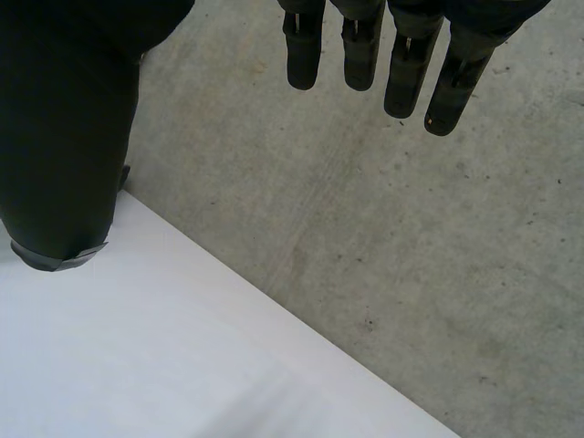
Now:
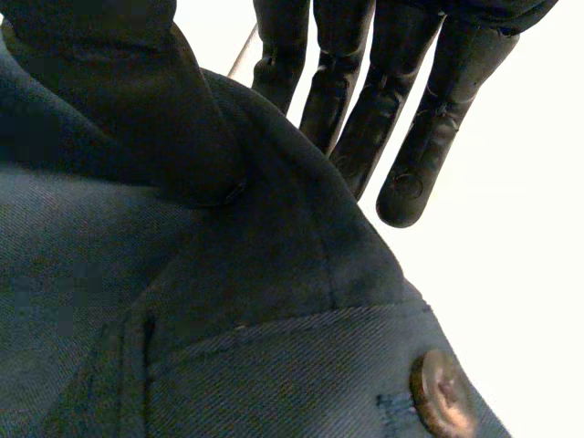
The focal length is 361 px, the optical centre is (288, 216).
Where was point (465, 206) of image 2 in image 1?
[383, 154]
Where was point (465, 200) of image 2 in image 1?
[382, 149]
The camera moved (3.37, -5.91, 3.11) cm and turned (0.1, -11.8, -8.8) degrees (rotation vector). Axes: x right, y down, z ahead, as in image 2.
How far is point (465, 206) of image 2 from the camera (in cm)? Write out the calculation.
Same point in image 1: (383, 154)
Lens distortion: small
Corrected for the turn = (383, 154) rotated by (-0.1, 11.8, 8.8) degrees = (477, 172)
Disparity in y = 172 - 206 = -34 px
Pixels from centre = 172 - 216 = -44 px
Depth = (focal length * move down - pixels from centre * move ahead) / disparity = (361 * (-5.91) - (-44) * 3.11) / (-34) = (-2133.51 - (-136.84)) / (-34) = -1996.67 / (-34) = 58.7 cm
